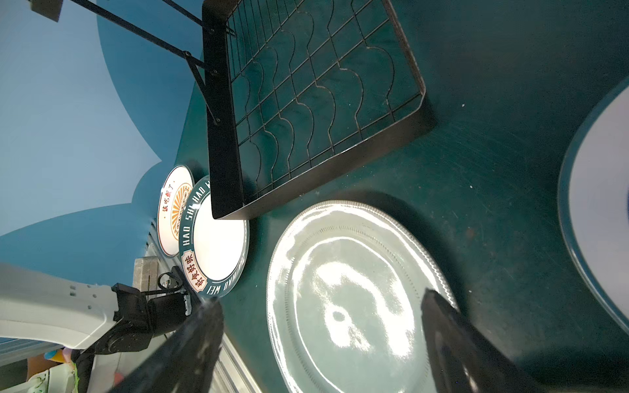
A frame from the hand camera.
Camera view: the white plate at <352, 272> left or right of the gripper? right
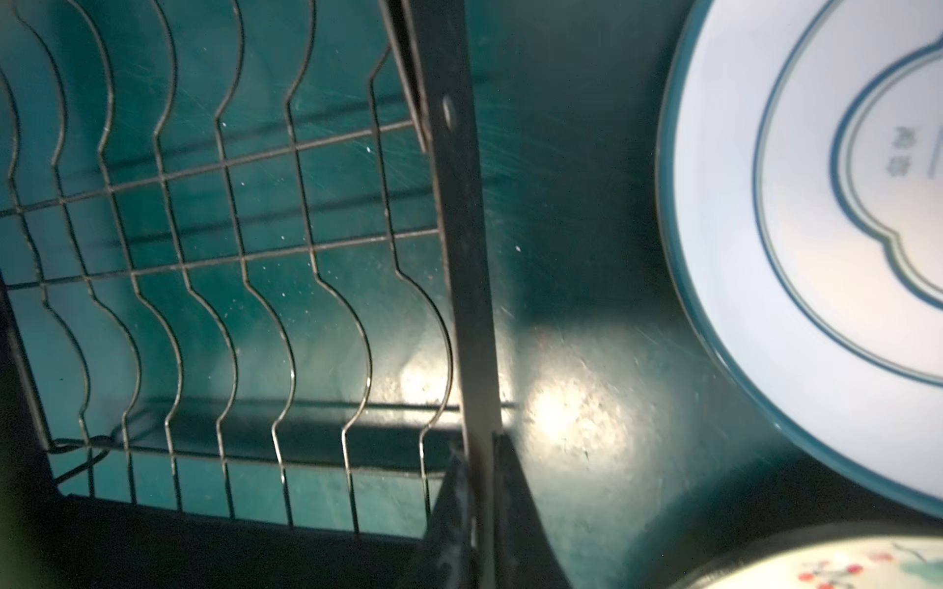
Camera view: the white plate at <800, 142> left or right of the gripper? right
